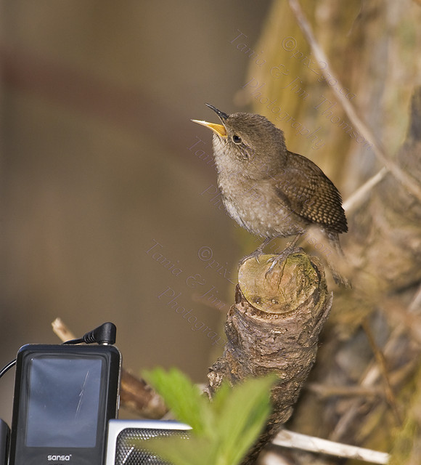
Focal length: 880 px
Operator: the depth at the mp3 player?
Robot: Approximately 37.0 cm
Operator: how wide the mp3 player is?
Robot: Approximately 5.3 cm
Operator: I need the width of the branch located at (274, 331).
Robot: Approximately 4.2 cm
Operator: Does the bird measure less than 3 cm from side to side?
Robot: No
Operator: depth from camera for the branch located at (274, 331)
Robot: Approximately 39.4 cm
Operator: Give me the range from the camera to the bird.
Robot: Approximately 49.2 cm
